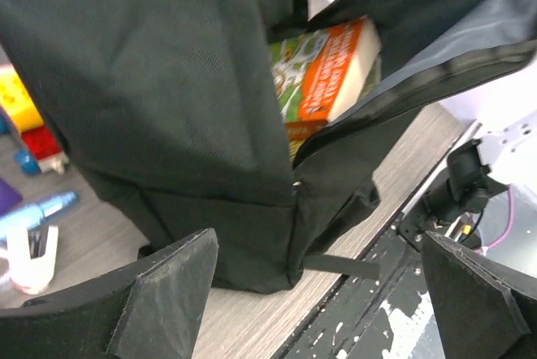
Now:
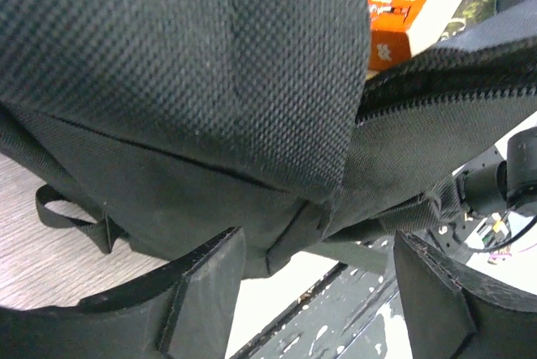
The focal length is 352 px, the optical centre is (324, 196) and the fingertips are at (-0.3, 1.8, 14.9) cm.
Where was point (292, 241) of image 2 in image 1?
[297, 243]
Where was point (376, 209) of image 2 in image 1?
[333, 207]
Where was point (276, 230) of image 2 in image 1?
[287, 238]
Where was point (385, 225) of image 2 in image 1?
[345, 219]
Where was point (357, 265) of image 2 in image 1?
[357, 275]
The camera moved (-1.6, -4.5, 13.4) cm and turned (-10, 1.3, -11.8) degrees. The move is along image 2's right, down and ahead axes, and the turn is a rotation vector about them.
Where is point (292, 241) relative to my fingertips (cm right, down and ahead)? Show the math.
Same point in image 1: (297, 243)
Lens distortion: small
With the camera's turn undone = (297, 243) rotated by (10, -1.3, 11.8) degrees = (286, 174)
Parallax in y = 174 − 241 = -67 px
Pixels from centre = 174 − 196 = -22 px
Depth = (focal length × move down − pixels from centre × move ahead) ÷ parallax = (352 × (-4.5) − (-22) × 13.4) ÷ (-67) = (-1584 − (-294.8)) ÷ (-67) = -1289.2 ÷ (-67) = 19.2 cm
Right of the camera = (x − centre x) × depth ÷ focal length = (292 − 324) × 19.2 ÷ 352 = -1.7 cm
Down from the camera = (y − centre y) × depth ÷ focal length = (241 − 196) × 19.2 ÷ 352 = 2.5 cm
Offset = (right, down, depth) − fingertips = (-1.7, 2.5, 19.2) − (-0.3, 1.8, 14.9) = (-1.4, 0.7, 4.3) cm
Between the fingers? no
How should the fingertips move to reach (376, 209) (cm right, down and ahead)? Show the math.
Same point in image 1: (333, 207)
Lens distortion: small
With the camera's turn undone = (333, 207) rotated by (10, -1.3, 11.8) degrees = (329, 146)
Parallax in y = 146 − 209 = -63 px
Pixels from centre = 146 − 196 = -50 px
Depth = (focal length × move down − pixels from centre × move ahead) ÷ parallax = (352 × (-4.5) − (-50) × 13.4) ÷ (-63) = (-1584 − (-670)) ÷ (-63) = -914 ÷ (-63) = 14.5 cm
Right of the camera = (x − centre x) × depth ÷ focal length = (376 − 324) × 14.5 ÷ 352 = 2.1 cm
Down from the camera = (y − centre y) × depth ÷ focal length = (209 − 196) × 14.5 ÷ 352 = 0.5 cm
Offset = (right, down, depth) − fingertips = (2.1, 0.5, 14.5) − (-0.3, 1.8, 14.9) = (2.4, -1.3, -0.4) cm
Between the fingers? maybe
